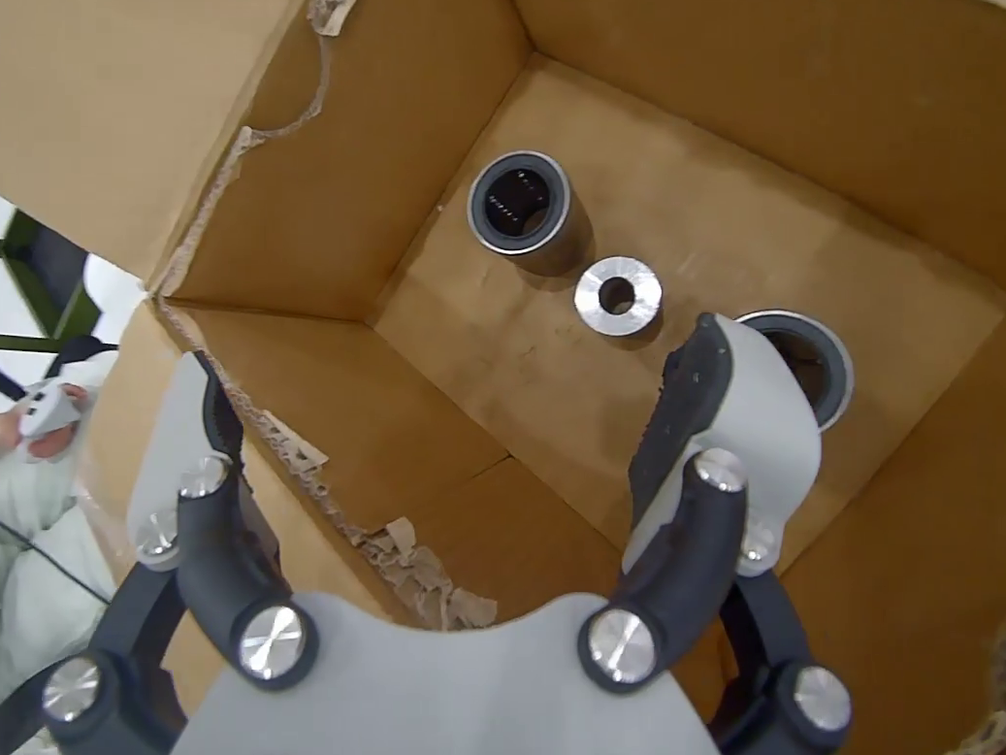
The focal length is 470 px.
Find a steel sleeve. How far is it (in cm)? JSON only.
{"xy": [825, 379], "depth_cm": 17.0}
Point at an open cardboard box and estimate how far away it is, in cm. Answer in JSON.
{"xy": [736, 75], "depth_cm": 19.1}
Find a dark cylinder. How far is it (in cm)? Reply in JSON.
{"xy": [522, 209], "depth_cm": 26.6}
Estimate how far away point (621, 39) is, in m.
0.222
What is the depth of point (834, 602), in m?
0.178
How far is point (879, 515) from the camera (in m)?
0.186
